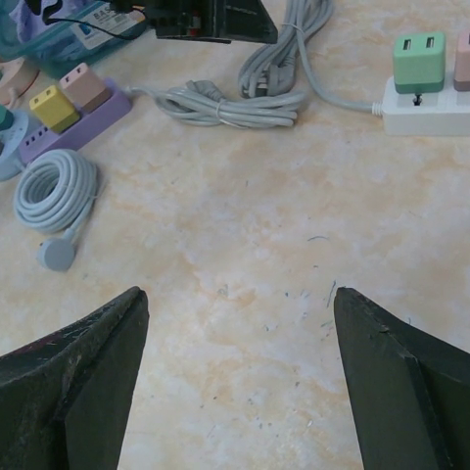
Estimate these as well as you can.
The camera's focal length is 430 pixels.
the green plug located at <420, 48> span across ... 4.1 centimeters
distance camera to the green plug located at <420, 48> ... 34.6 centimeters
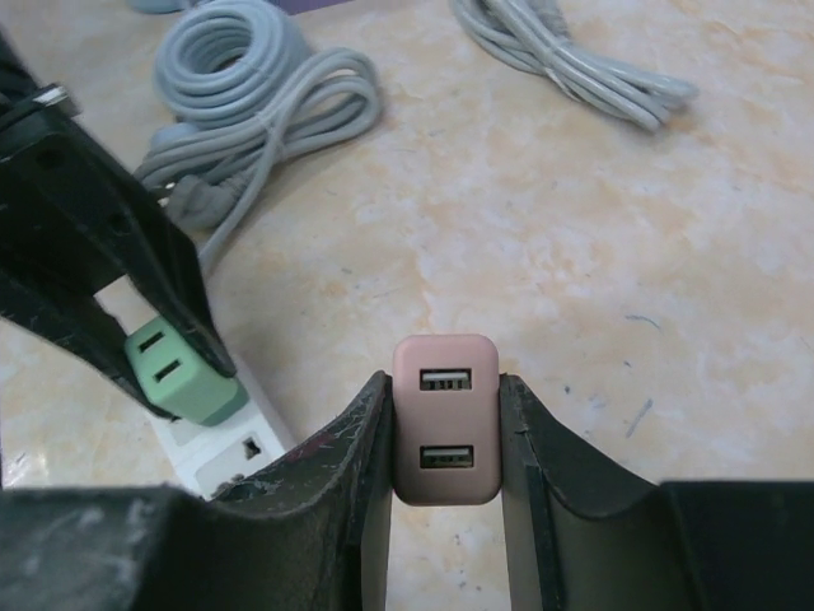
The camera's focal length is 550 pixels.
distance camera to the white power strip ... 26.5 centimeters
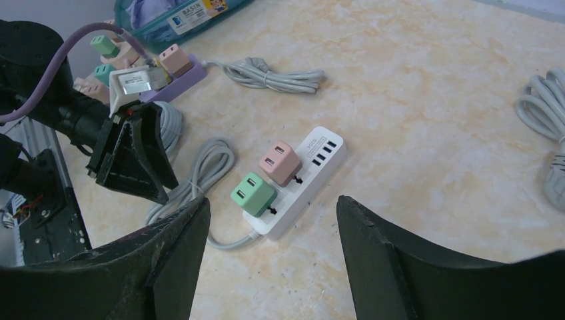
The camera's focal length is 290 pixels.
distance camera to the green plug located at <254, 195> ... 32.3 centimeters
